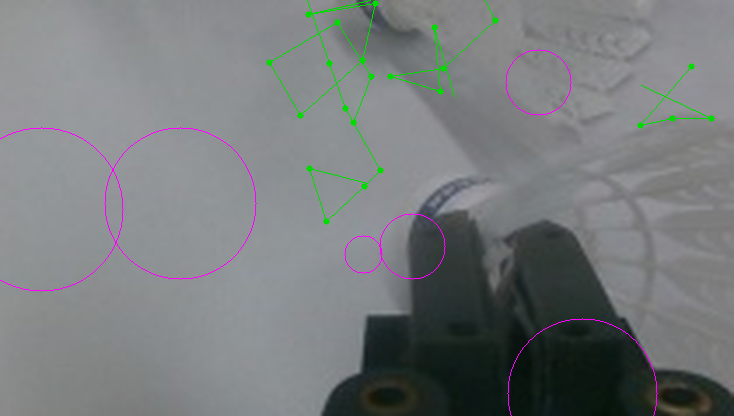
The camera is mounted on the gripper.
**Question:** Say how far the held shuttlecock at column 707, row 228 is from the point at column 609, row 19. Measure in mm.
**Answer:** 73

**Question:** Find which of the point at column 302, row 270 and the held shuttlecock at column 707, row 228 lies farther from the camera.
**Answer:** point at column 302, row 270

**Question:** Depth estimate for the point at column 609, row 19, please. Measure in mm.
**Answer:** 192

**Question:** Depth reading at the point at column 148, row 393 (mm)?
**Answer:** 161

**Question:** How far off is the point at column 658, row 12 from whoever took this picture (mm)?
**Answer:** 193

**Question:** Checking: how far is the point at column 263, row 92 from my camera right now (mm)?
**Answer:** 208

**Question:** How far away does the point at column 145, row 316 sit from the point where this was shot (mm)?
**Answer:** 173

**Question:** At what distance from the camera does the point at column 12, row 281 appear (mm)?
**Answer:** 190

